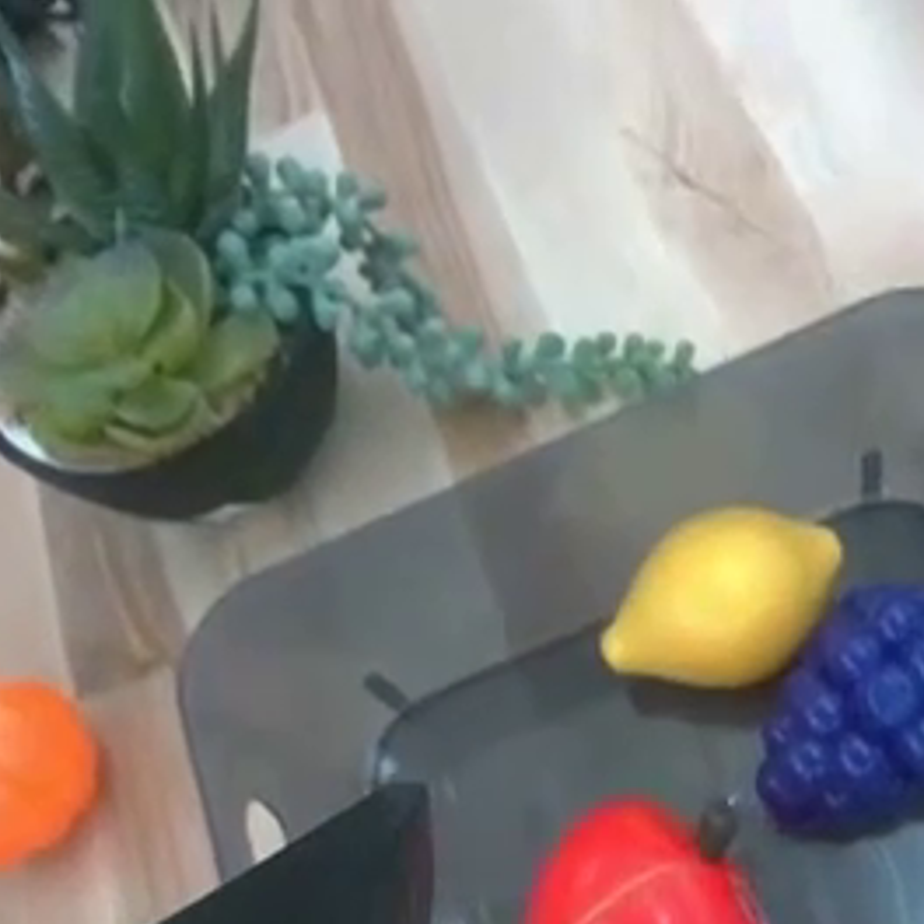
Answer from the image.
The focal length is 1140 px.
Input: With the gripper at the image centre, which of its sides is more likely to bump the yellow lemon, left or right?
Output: right
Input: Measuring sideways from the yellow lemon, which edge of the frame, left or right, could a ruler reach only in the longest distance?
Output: left
